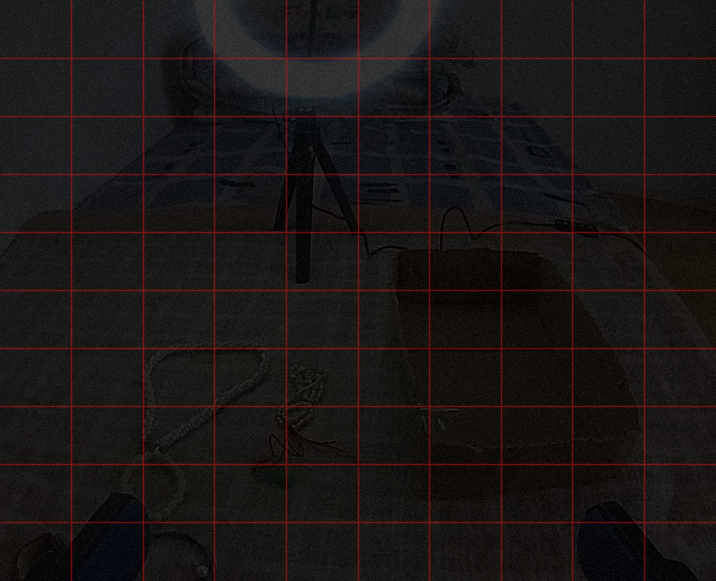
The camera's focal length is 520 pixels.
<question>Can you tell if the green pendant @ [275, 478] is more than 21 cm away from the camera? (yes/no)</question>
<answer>yes</answer>
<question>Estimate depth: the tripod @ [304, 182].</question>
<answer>I'd estimate 60.0 cm.</answer>
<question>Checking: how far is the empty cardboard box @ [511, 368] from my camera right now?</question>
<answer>It's 46.9 cm away.</answer>
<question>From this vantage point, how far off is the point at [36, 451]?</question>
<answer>I'd estimate 37.3 cm.</answer>
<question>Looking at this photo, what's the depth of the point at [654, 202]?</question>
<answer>The depth is 179.8 cm.</answer>
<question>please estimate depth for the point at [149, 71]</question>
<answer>The depth is 113.0 cm.</answer>
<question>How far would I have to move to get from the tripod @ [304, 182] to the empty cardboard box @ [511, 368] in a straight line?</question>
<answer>I get 31.6 cm.</answer>
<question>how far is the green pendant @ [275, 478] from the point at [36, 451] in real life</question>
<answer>About 22.0 cm apart.</answer>
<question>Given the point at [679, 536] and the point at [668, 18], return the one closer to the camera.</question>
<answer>The point at [679, 536] is closest.</answer>
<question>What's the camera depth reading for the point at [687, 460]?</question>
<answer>It's 37.3 cm away.</answer>
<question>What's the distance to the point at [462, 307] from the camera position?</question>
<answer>About 54.9 cm.</answer>
